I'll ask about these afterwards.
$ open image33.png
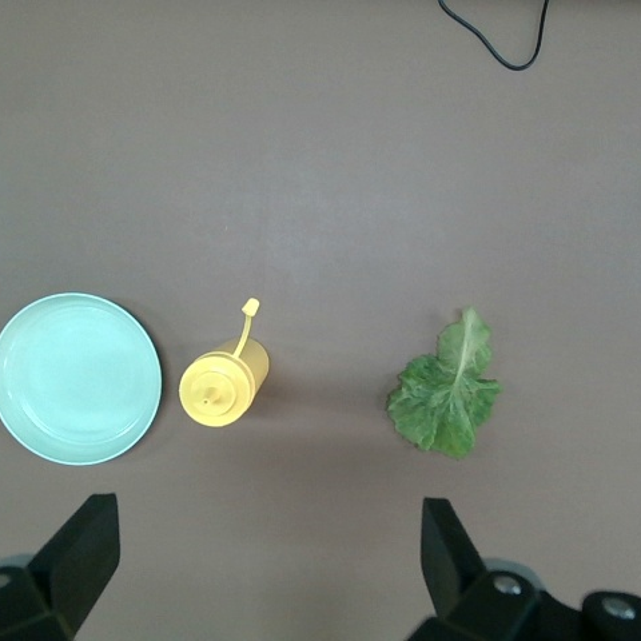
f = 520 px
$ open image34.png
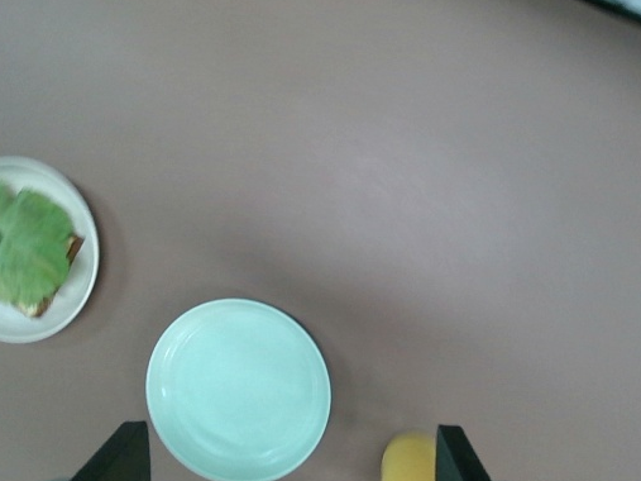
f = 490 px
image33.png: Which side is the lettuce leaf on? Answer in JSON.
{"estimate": "right"}
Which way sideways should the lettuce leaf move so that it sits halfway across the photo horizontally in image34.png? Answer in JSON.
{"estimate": "right"}
